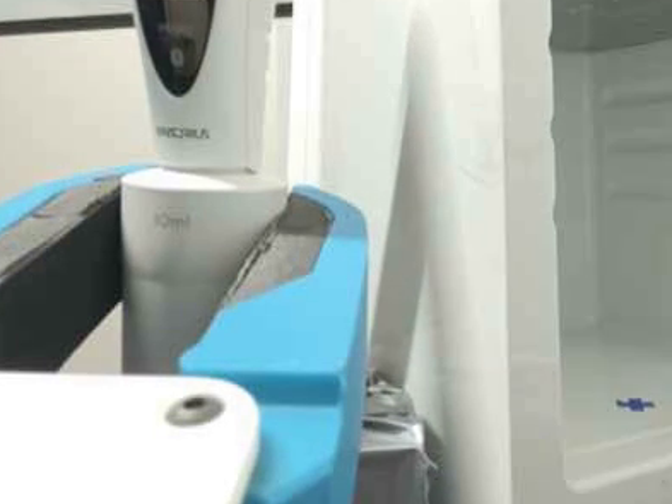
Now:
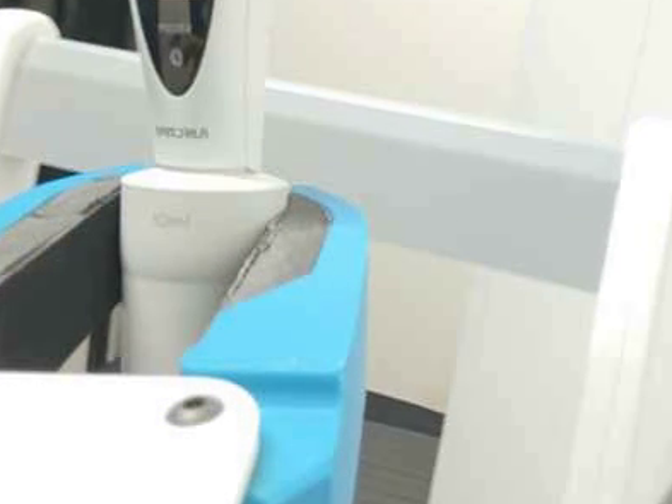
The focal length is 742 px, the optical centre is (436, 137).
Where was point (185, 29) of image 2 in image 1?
moved
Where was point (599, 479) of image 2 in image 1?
[307, 95]
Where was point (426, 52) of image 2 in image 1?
hidden
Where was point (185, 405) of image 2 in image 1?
on the gripper
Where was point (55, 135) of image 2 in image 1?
out of view
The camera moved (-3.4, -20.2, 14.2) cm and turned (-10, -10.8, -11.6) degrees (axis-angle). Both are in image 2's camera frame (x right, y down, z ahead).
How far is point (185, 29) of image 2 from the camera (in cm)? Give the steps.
Same point in image 1: it moved, so can't triangulate
Estimated depth ≈ 11.7 cm
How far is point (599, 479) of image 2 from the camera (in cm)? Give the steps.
Same point in image 1: (307, 95)
Lens distortion: small
With the camera's turn undone = (307, 95) rotated by (10, 10.8, 11.6) degrees = (470, -47)
Disparity in y = -47 - 479 = -526 px
Pixels from centre = -47 - 137 = -184 px
Depth = (focal length · move down - pixels from centre · move ahead) / disparity = (742 · (-20.2) - (-184) · 14.2) / (-526) = (-14988.4 - (-2612.8)) / (-526) = -12375.6 / (-526) = 23.5 cm
